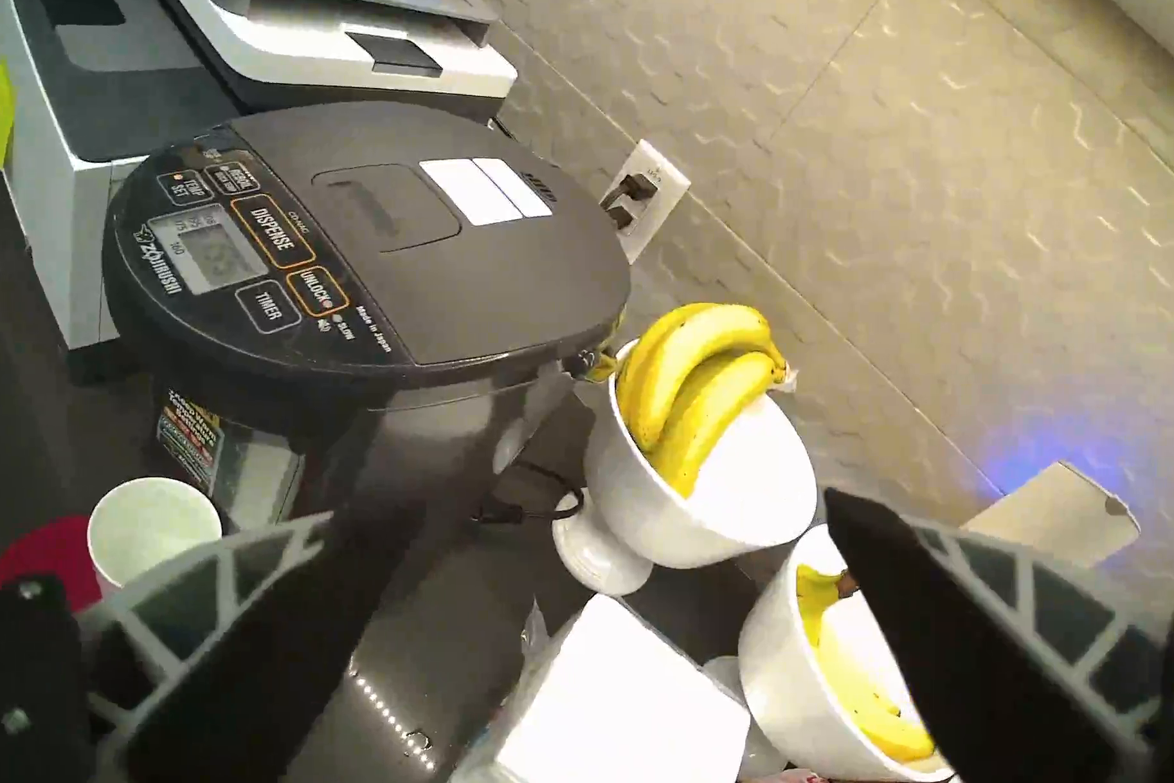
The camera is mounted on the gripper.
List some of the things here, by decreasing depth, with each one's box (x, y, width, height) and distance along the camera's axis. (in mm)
1. white cup: [584, 374, 233, 195]; 589 mm
2. yellow banana: [622, 304, 165, 150]; 556 mm
3. yellow banana: [615, 302, 97, 129]; 545 mm
4. yellow banana: [649, 351, 127, 148]; 528 mm
5. yellow banana: [795, 564, 45, 86]; 471 mm
6. yellow banana: [817, 641, 118, 121]; 451 mm
7. white cup: [87, 477, 135, 118]; 362 mm

